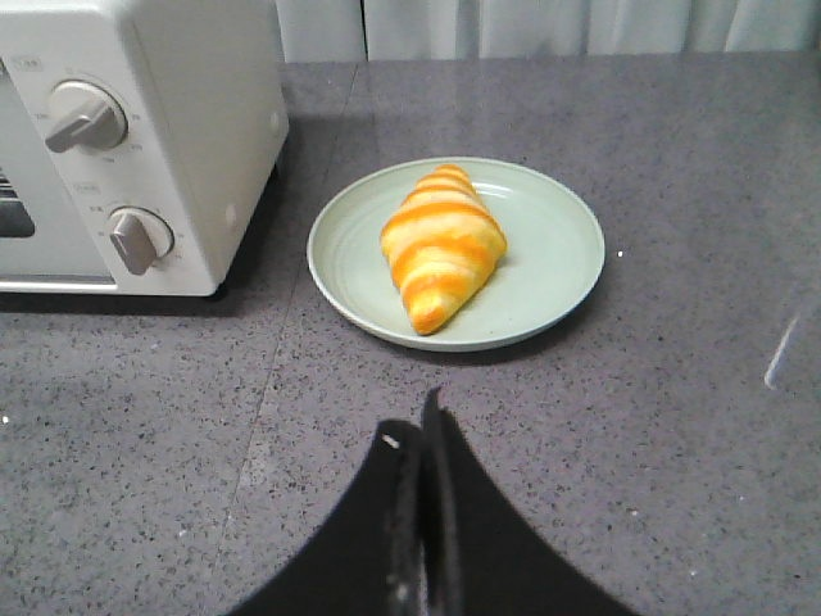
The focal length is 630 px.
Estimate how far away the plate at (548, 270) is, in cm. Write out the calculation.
True size ~ 19.2 cm
Opposite edges: (307, 254), (603, 254)
Size in pixels = 603 - 307 = 296 px
Distance from the camera = focal length * true size / size in pixels = 630 * 19.2 / 296 = 40.9 cm
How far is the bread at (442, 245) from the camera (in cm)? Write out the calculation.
True size ~ 7.4 cm
Opposite edges: (392, 276), (491, 216)
Size in pixels = sqrt((491 - 392)**2 + (276 - 216)**2) = 116 px
Distance from the camera = focal length * true size / size in pixels = 630 * 7.4 / 116 = 40.2 cm
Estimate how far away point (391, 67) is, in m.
0.685
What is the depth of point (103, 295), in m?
0.439
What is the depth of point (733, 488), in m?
0.315
